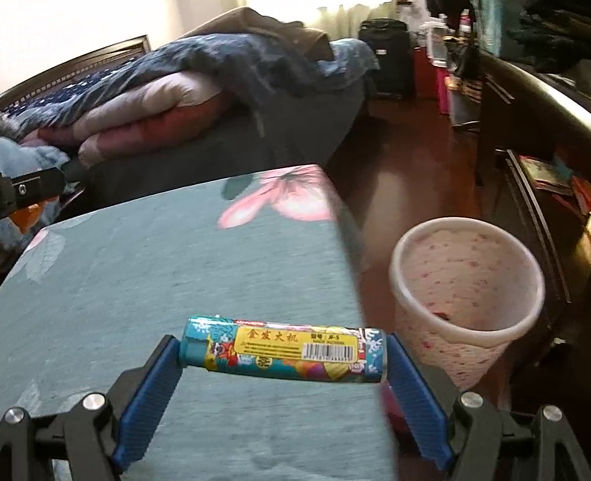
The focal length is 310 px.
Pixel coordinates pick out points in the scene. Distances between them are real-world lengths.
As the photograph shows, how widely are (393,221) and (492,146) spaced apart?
0.493 m

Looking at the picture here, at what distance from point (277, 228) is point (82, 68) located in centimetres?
266.8

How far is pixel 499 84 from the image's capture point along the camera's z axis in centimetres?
76.6

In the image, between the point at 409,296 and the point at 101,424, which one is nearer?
the point at 101,424

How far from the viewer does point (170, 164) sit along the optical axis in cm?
69.6

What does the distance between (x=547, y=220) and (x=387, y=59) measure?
2.284 m

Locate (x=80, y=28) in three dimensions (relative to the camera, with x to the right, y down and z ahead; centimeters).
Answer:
(-179.0, -184.3, 169.0)

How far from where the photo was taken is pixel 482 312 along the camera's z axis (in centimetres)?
47.8

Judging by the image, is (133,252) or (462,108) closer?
(133,252)

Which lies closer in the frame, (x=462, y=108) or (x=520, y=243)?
(x=520, y=243)

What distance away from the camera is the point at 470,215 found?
3.706 feet

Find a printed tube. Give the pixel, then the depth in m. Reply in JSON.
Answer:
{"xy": [285, 355], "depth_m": 0.104}

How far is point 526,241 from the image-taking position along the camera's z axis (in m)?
0.568

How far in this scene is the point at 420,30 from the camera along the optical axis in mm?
2061

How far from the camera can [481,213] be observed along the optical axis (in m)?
1.127

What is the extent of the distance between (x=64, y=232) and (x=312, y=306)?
1.571 feet

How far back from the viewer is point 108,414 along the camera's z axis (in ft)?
0.195

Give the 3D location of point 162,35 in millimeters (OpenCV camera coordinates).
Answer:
(-1383, -2212, 2558)

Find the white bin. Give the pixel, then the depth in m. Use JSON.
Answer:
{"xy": [464, 293], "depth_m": 0.497}
